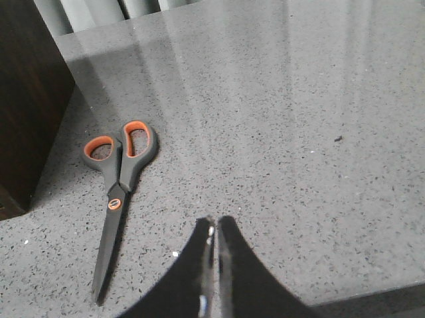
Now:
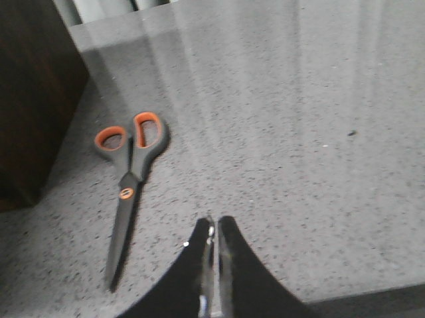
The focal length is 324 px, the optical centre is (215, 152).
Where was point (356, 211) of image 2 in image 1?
[342, 217]
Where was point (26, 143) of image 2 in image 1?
[13, 155]
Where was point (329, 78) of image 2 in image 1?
[316, 84]
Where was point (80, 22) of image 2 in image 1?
[71, 31]
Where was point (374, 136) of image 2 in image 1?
[360, 141]
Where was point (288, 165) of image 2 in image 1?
[276, 172]
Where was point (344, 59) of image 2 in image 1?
[331, 66]
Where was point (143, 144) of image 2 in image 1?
[132, 154]
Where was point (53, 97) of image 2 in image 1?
[42, 108]
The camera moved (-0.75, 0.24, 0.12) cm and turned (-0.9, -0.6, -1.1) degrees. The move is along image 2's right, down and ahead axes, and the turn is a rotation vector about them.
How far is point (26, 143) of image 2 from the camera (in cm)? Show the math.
Same point in image 1: (13, 155)
Lens distortion: small
Without the rotation = (13, 155) rotated by (0.9, 0.6, 1.1) degrees = (18, 146)
Shift in x = 18 − 26 = -8 px, too small to triangulate
Estimated depth ≈ 29.6 cm
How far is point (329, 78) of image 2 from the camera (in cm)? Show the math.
Same point in image 1: (316, 84)
Lens distortion: small
Without the rotation = (316, 84) rotated by (0.9, 0.6, 1.1) degrees = (321, 80)
Shift in x = 321 − 329 = -8 px, too small to triangulate
Estimated depth ≈ 36.2 cm
